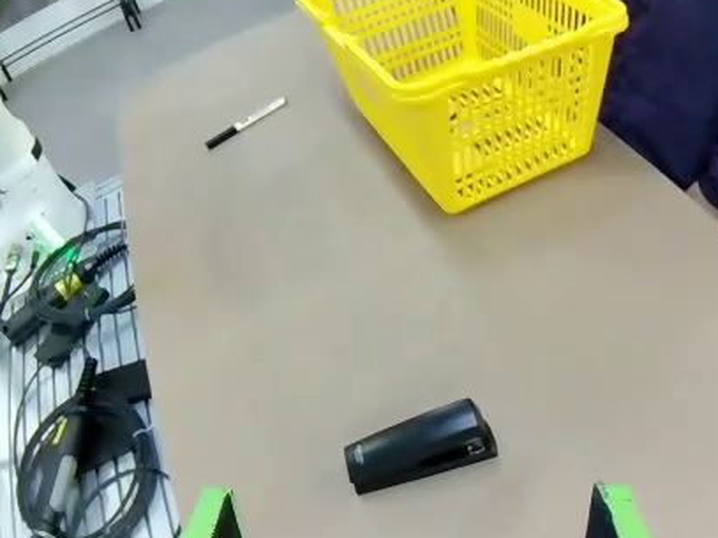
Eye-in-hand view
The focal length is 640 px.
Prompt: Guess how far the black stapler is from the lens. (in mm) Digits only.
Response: 474

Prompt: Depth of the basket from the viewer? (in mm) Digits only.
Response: 853

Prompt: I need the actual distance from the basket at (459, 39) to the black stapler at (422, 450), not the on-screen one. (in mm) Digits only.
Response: 616

